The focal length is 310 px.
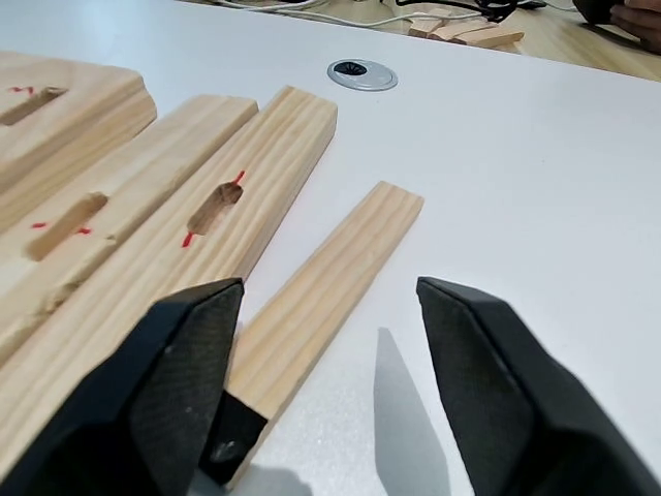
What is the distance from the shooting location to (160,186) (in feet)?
0.42

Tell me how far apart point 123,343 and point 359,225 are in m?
0.11

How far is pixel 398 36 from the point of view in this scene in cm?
32.6

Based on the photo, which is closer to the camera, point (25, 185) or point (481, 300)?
point (481, 300)

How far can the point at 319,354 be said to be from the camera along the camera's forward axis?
10.8 centimetres

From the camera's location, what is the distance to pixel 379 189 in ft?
0.54

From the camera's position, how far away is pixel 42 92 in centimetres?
14.8

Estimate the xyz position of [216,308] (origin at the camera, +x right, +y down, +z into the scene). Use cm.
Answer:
(-3.1, 1.1, 8.4)

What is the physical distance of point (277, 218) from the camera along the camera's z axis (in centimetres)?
13.9

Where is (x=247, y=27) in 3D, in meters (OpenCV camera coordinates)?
(-0.079, -0.229, 0.301)

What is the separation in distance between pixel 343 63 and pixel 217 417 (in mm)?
283

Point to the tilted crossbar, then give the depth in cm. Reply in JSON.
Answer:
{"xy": [331, 280], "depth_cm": 12.7}

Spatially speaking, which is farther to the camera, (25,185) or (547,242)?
(547,242)

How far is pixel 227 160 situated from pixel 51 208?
68 millimetres

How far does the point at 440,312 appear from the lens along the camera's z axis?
0.279ft

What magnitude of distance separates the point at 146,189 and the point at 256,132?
6.0cm

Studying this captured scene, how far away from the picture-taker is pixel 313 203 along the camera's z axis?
159mm

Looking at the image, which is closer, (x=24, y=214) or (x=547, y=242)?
(x=24, y=214)
